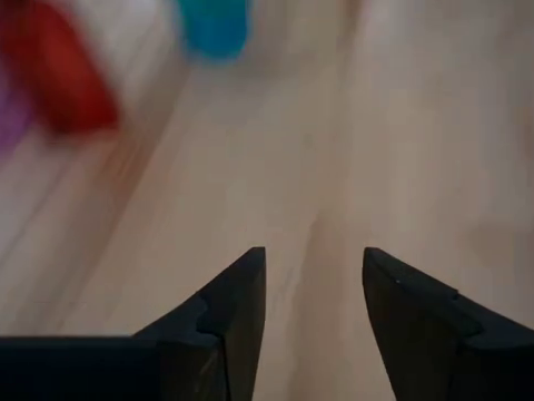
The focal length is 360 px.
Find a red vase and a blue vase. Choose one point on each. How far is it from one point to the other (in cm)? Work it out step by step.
Red vase: at (41, 49), depth ≈ 19.0 cm
Blue vase: at (214, 18), depth ≈ 24.9 cm
Difference across the image ≈ 9.3 cm
Depth difference = 24.9 − 19.0 = 5.9 cm
Total distance = √(difference across the image² + depth difference²) = √(9.3² + 5.9²) = 11.0 cm
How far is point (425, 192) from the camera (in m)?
0.231
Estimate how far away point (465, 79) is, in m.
0.294
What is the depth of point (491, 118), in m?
0.270
